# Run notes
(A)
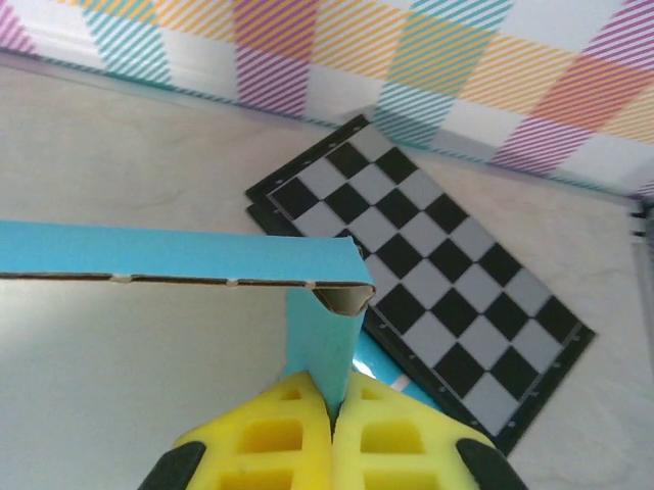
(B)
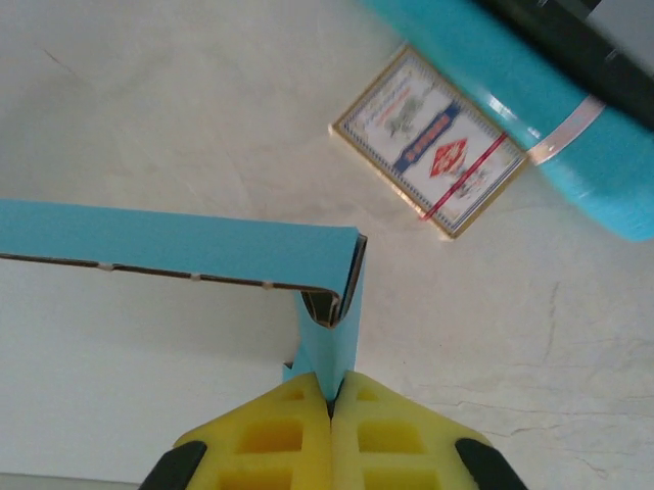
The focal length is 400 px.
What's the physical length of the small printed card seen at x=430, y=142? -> Roughly 8.6 cm at its longest.
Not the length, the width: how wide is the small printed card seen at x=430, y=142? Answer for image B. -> roughly 5.8 cm
